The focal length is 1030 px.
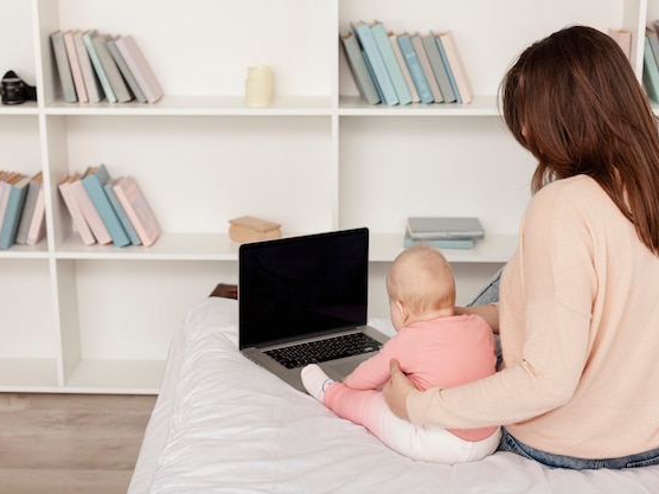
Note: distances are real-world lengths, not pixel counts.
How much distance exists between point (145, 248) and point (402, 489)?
1.76 metres

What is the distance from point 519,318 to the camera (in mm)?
1655

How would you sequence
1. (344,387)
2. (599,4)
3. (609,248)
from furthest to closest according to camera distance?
(599,4) > (344,387) > (609,248)

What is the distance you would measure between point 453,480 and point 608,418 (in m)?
0.27

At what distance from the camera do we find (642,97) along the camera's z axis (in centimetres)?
156

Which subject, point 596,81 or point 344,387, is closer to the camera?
point 596,81

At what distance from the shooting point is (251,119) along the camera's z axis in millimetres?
3232

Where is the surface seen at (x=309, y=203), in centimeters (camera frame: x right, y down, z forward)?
(-6, -14, 328)

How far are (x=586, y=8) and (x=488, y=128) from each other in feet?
1.50

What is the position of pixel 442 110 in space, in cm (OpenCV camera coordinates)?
(32, -39, 293)

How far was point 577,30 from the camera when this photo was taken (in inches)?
62.3

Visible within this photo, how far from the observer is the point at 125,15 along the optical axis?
3145 millimetres

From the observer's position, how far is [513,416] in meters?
1.55

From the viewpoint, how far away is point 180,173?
3.28 metres

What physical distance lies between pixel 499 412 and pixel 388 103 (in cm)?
159

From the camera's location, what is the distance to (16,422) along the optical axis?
10.1ft

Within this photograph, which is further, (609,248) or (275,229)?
(275,229)

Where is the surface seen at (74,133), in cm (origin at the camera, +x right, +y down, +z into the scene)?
(-81, -36, 325)

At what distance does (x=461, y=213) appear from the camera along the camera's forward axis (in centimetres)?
328

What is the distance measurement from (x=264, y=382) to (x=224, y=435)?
0.24m

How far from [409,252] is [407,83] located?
1286 mm

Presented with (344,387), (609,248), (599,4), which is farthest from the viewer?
(599,4)

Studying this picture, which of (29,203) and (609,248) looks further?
(29,203)
